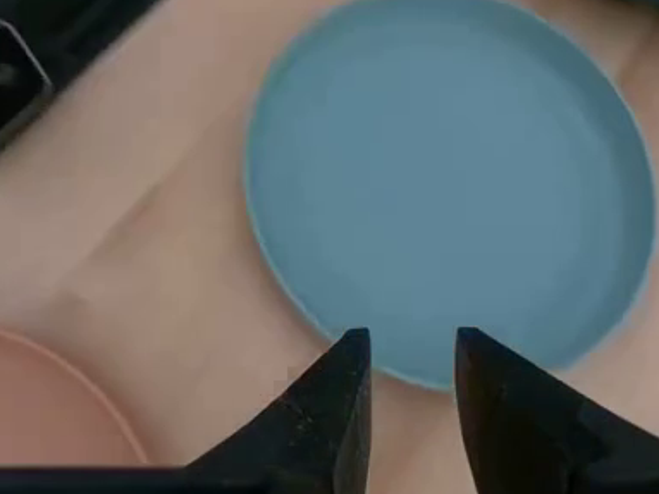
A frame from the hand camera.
Q1. From this vantage point, how far off is the spot at (591, 229) (inches)?
A1. 9.8

Q2. How far does the camera sit from the spot at (303, 11) (inches)?
A2. 10.2

Q3. How far is the spot at (413, 420) from the spot at (431, 176) (inches)?
A3. 4.1

Q4. Guess how far the spot at (611, 88) is from the lens. Answer in inches.
A4. 10.3

Q5. For this image, determine the depth of the spot at (413, 420). Answer in inches.
A5. 8.6

Q6. Check whether the distance from the camera to the spot at (508, 463) is below 2 inches.
A6. no

Q7. how far away is the spot at (431, 176) from the camera in this shot
Answer in inches.
A7. 9.7

Q8. How far does the camera sit from the spot at (343, 197) (inches)?
A8. 9.4

